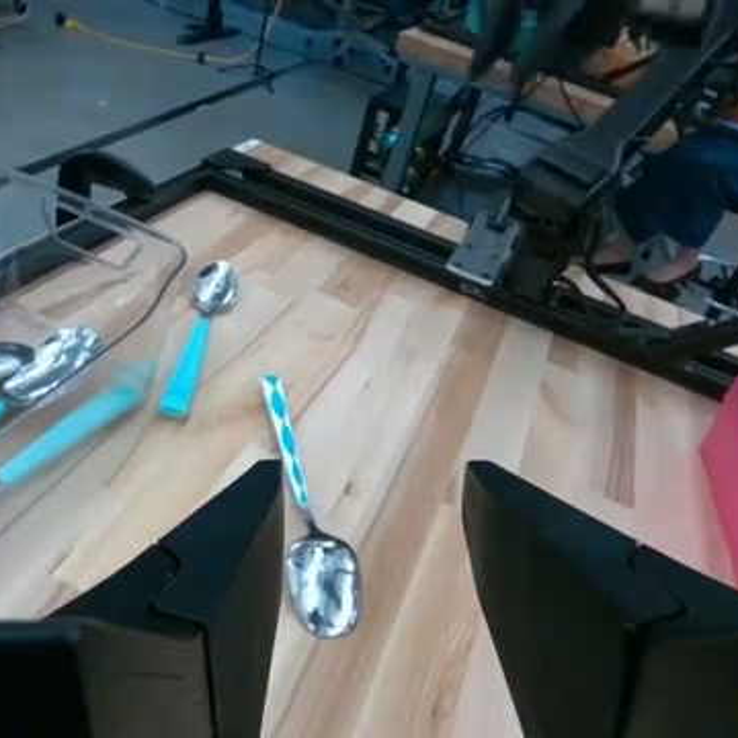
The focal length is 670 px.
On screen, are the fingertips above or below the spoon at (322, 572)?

above

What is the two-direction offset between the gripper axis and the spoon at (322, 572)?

0.6 centimetres left, 17.0 centimetres down

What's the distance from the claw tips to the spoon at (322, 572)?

approx. 26.9 centimetres

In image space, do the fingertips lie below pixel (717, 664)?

no

